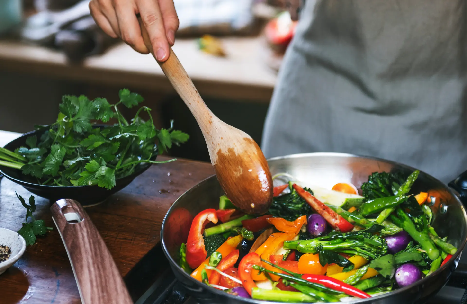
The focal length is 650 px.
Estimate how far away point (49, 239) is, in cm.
73.6
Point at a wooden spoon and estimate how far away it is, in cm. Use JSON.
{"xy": [223, 144], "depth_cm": 71.6}
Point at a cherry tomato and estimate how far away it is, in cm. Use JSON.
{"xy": [311, 264], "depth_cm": 66.1}
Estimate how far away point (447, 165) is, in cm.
92.2
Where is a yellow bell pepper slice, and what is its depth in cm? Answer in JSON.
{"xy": [222, 251], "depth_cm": 69.9}
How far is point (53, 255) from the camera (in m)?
0.709
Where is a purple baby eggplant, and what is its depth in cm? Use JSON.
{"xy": [408, 274], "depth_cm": 64.3}
